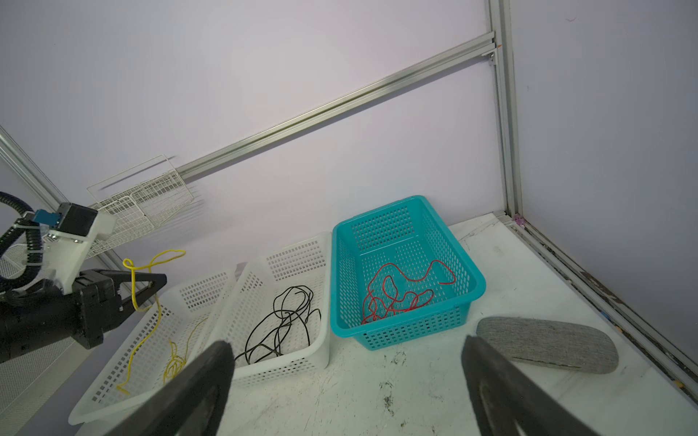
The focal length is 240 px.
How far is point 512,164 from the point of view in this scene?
614 mm

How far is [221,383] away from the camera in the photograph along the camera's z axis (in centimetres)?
8.8

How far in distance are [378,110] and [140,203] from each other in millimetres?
689

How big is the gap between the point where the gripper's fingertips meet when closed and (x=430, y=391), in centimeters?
38.3

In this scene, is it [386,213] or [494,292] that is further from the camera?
[386,213]

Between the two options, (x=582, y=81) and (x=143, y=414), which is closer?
(x=143, y=414)

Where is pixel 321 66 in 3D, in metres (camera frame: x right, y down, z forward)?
(-0.051, -0.299, 0.543)

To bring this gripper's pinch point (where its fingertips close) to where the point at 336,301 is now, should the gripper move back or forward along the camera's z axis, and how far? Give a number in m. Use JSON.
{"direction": "forward", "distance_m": 0.366}

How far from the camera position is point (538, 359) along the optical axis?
1.132ft

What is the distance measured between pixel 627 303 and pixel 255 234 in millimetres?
826

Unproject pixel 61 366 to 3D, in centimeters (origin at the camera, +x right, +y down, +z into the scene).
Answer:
(-59.2, 30.5, 51.2)

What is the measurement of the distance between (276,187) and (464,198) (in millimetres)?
519

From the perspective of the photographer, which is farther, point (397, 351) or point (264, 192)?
point (264, 192)

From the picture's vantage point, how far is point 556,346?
13.46 inches

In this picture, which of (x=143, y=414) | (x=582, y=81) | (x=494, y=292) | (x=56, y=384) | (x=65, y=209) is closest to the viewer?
(x=143, y=414)

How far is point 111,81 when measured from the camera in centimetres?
56.2

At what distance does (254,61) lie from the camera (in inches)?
21.31

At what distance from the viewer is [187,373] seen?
0.07 meters

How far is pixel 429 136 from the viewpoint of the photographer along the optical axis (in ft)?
1.99

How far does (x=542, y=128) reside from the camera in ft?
1.61

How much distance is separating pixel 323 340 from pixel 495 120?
0.60 m

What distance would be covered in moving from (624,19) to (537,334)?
0.40 meters

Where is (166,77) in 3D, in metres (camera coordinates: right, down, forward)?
(-0.404, -0.284, 0.556)

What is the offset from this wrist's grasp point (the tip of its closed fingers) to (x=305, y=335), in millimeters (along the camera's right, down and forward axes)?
(-87, 210, 453)

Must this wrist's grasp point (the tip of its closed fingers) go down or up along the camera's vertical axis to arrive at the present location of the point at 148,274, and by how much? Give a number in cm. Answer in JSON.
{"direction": "down", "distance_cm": 3.3}

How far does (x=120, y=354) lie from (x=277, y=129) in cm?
63.3

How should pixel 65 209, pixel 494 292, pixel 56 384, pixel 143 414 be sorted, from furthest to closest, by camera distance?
pixel 56 384
pixel 494 292
pixel 65 209
pixel 143 414
